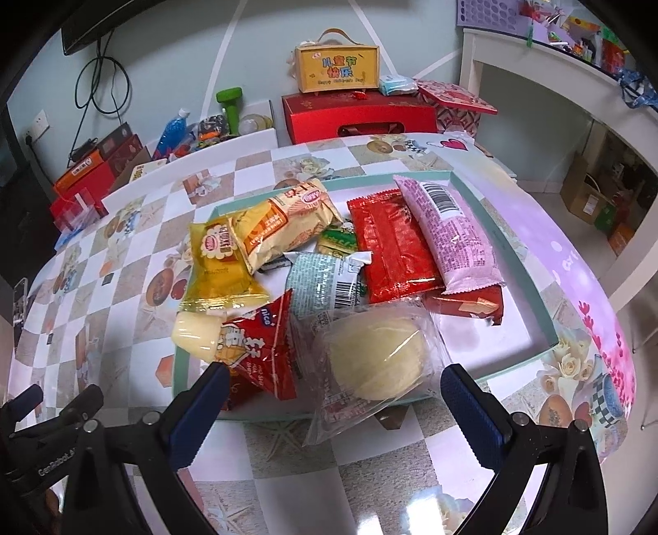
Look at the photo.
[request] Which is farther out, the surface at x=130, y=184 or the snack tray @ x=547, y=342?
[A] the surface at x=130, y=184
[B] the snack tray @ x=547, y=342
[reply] [A] the surface at x=130, y=184
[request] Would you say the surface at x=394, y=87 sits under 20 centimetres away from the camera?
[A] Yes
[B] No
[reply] [B] No
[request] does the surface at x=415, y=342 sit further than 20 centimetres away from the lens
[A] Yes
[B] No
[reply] [B] No
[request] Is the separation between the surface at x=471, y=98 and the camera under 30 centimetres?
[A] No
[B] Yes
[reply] [A] No
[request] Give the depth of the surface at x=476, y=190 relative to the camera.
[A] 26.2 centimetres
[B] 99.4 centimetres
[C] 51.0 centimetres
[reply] [A] 26.2 centimetres
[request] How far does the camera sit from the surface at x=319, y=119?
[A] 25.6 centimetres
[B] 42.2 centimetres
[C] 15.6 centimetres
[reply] [B] 42.2 centimetres
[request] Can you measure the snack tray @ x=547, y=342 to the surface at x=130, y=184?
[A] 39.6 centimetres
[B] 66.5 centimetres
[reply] [B] 66.5 centimetres
